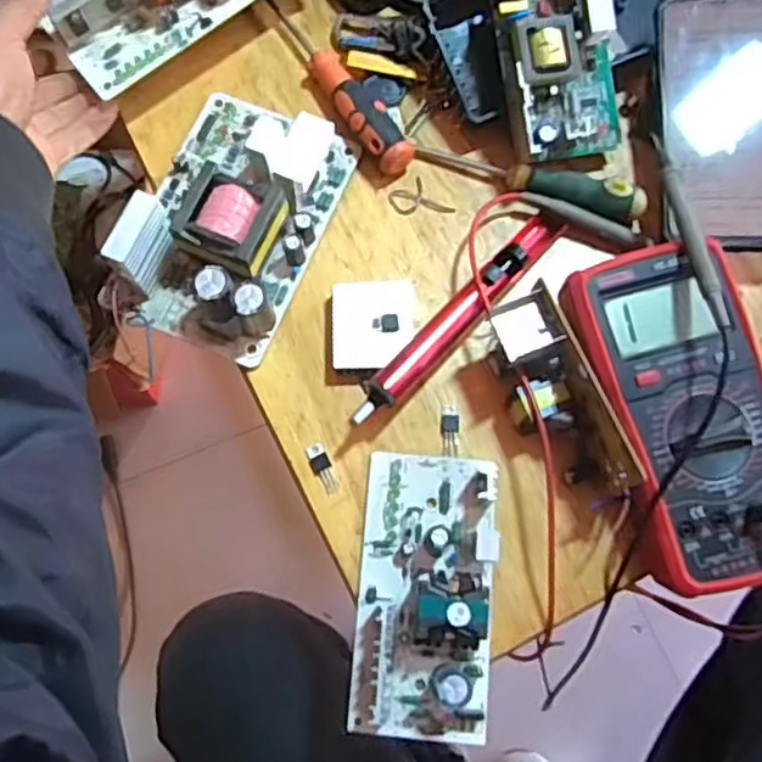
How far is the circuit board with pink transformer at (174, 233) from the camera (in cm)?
47.6
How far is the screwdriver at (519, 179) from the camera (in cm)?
49.4
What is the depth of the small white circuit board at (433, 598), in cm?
41.1
